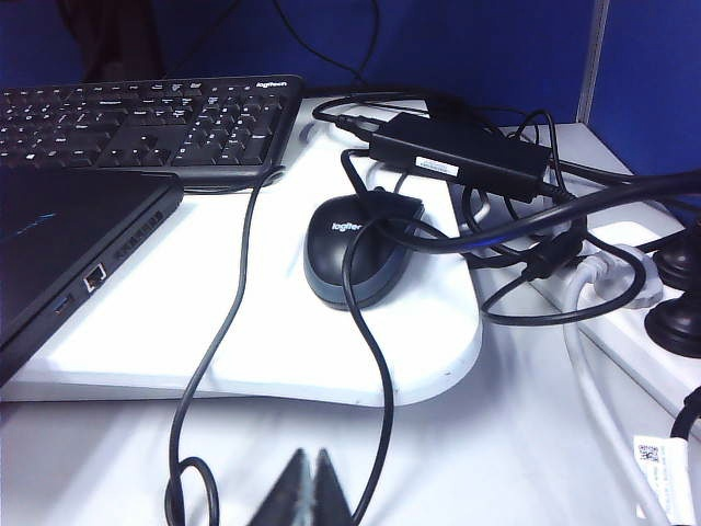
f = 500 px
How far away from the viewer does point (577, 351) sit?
~0.238 m
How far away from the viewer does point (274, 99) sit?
~0.437 m
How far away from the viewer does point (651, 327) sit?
~0.274 m
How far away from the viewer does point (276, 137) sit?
~0.418 m
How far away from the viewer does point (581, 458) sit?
~0.248 m
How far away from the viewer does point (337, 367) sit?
~0.228 m
